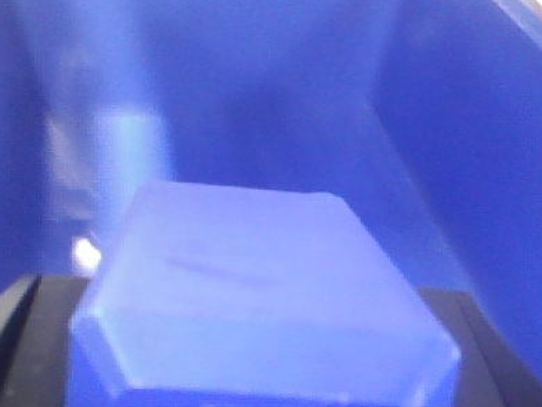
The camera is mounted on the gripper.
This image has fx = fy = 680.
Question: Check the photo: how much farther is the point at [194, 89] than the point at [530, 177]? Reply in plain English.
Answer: Something like 17.7 cm.

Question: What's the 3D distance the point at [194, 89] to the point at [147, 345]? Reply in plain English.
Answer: It comes to 53.5 cm.

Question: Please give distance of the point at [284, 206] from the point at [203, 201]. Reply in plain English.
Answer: Just about 1.4 cm.

